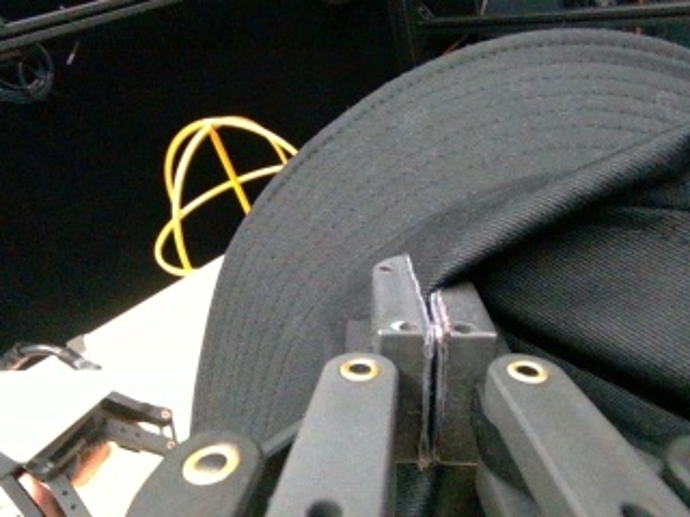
Prompt: The hat located at (602, 216) closer than 5.2 cm to the lens? (yes/no)
Response: no

Prompt: Tell me how far into the scene the point at (359, 46) sits, measured from the camera. (in centimetres)
Response: 143.9 cm

Prompt: Could you estimate how far the point at (128, 472) is from the camera? (in centimetres)
Response: 41.4 cm

Prompt: Can you tell how far the point at (65, 132) is from the camera? (in centimetres)
Response: 105.9 cm

